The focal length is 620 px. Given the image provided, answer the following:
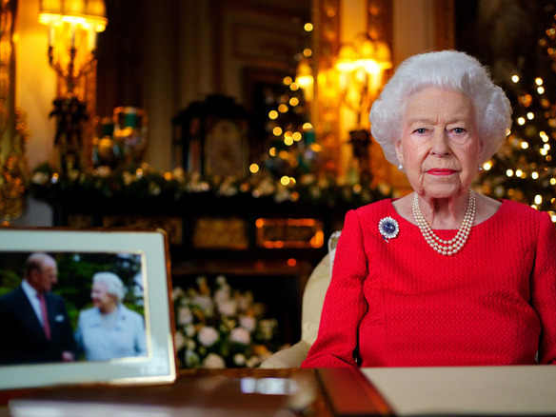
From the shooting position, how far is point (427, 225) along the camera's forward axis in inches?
64.6

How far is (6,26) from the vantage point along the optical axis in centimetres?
393

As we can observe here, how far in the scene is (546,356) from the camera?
1463 mm

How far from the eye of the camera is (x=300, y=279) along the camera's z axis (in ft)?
14.4

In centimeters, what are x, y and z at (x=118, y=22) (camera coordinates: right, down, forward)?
(-110, -128, 431)

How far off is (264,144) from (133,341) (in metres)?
3.76

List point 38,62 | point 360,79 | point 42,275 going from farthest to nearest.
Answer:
point 360,79 > point 38,62 > point 42,275

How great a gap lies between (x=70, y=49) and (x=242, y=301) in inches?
75.3

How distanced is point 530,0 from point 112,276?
490 cm

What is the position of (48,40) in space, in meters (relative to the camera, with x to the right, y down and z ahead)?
(-1.47, -1.08, 4.03)

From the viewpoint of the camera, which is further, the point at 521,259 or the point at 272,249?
the point at 272,249

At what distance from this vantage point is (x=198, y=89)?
4.46 metres

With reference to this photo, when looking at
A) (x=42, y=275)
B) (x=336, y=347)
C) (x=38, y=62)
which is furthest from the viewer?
(x=38, y=62)

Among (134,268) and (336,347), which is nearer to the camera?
(134,268)

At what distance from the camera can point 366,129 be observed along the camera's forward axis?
185 inches

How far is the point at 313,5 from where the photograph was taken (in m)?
4.93

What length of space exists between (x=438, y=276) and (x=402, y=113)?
47cm

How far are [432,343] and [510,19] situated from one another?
169 inches

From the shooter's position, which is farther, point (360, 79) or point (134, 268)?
point (360, 79)

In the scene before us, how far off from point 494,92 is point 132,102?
10.2ft

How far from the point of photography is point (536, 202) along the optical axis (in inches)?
143

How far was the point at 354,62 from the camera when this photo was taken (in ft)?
15.7

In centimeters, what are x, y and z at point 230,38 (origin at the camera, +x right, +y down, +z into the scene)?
(-35, -125, 455)
